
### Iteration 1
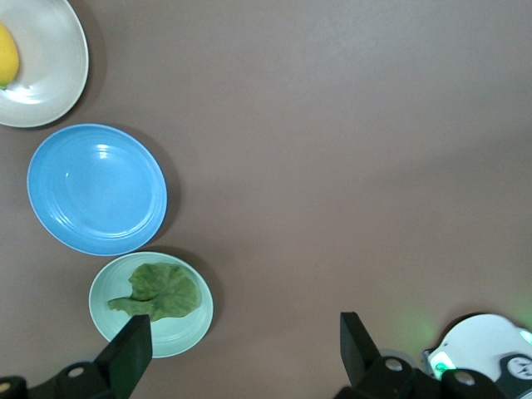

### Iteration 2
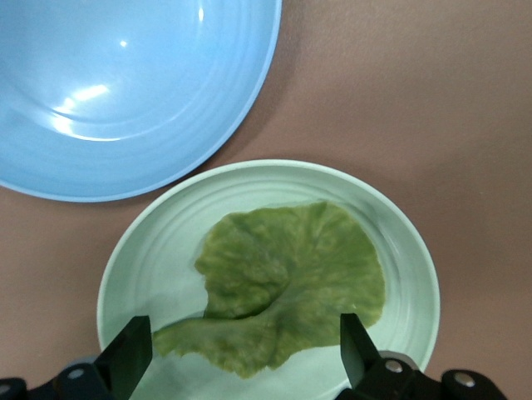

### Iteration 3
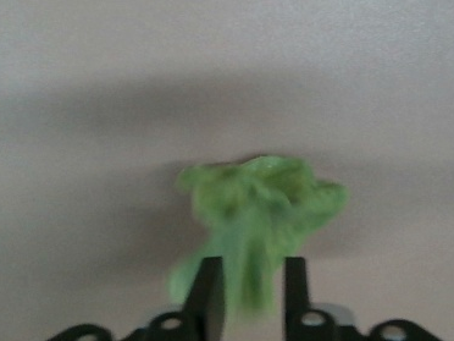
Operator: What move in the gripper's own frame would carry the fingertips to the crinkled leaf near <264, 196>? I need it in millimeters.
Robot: Move the gripper 2mm right, 18mm up and 41mm forward.
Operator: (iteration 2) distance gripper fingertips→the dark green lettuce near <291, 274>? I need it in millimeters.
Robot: Roughly 41mm.
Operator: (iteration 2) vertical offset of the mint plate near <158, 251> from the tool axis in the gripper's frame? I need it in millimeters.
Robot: About 27mm up.
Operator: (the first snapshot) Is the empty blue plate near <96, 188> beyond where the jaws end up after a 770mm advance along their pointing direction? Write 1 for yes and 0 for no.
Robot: 0
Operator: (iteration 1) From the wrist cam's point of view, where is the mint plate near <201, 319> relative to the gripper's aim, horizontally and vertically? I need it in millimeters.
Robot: You'd go 99mm left and 182mm down.
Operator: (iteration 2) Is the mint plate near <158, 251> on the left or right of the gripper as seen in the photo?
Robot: That's left.
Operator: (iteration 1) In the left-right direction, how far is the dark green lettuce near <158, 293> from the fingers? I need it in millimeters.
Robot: For the dark green lettuce near <158, 293>: 165mm left.
